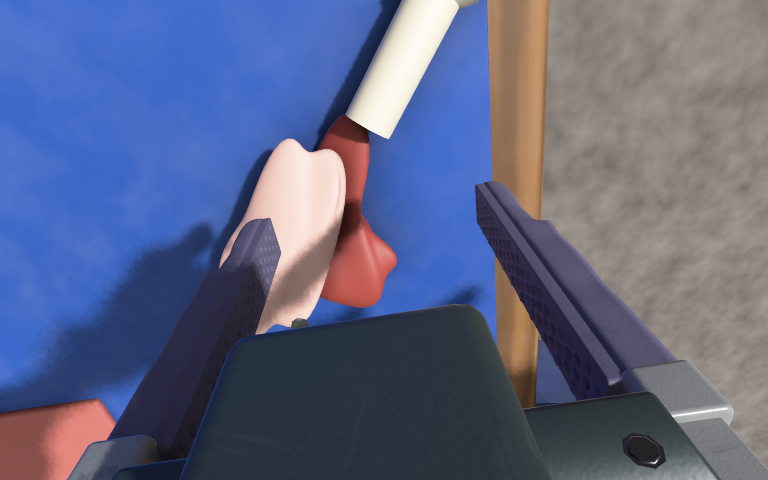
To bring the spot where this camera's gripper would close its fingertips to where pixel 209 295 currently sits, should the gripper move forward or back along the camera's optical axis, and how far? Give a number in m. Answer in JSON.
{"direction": "back", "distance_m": 0.048}

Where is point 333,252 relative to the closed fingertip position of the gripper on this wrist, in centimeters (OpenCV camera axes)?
(-2.7, 1.6, 8.5)

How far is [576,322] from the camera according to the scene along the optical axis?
0.09 metres

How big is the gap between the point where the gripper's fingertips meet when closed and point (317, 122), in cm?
12.2

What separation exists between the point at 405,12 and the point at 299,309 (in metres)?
0.17

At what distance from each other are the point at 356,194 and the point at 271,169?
0.05m

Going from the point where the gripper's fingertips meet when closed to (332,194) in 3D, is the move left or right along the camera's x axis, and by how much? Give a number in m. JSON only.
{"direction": "left", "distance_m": 0.026}

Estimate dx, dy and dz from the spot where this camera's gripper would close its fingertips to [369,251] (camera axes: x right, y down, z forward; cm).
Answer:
(-0.6, 1.6, 10.0)

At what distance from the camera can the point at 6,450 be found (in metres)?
0.39

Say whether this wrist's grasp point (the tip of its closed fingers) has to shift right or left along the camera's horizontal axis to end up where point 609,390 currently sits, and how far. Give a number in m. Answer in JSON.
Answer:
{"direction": "right", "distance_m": 0.045}

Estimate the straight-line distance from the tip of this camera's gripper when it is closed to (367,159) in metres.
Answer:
0.09

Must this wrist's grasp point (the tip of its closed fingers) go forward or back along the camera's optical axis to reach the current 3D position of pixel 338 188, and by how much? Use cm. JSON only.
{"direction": "forward", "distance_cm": 7.0}

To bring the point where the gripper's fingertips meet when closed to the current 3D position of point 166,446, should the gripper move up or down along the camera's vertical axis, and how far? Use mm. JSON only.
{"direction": "down", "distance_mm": 47}

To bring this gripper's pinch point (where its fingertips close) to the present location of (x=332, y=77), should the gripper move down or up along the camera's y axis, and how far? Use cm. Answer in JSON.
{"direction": "up", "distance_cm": 8.9}

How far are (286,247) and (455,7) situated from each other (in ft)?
0.51

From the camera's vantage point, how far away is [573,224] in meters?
1.18

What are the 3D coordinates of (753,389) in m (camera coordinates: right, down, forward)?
(1.371, 0.555, 1.557)

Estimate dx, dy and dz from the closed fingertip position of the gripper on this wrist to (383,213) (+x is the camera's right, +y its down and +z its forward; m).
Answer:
(0.003, -0.010, 0.128)

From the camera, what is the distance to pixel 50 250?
29.7cm

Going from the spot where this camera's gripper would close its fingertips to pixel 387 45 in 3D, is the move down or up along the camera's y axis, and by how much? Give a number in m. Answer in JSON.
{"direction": "up", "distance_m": 0.091}
